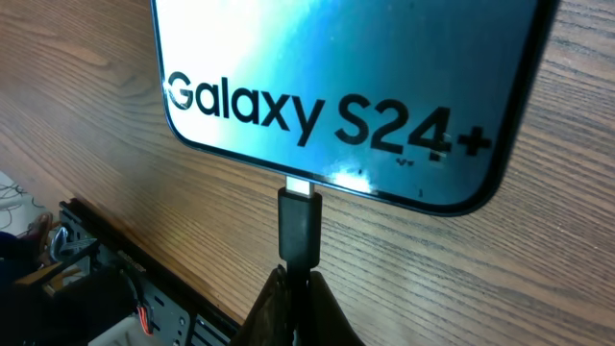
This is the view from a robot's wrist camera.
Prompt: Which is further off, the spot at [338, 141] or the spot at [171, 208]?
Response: the spot at [171, 208]

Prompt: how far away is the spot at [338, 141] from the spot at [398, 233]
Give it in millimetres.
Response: 187 millimetres

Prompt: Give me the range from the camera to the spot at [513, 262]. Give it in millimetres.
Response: 198 millimetres

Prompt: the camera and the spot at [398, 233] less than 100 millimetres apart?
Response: no

